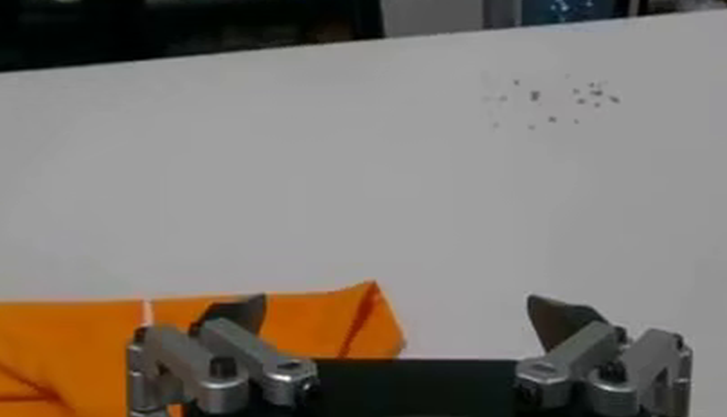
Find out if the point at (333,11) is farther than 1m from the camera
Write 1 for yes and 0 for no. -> 1
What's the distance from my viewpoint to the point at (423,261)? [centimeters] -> Approx. 40.5cm.
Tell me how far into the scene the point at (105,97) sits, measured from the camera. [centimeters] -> Approx. 66.5cm.
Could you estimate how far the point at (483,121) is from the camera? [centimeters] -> Approx. 52.0cm.
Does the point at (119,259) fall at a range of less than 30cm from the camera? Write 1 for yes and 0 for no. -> 0
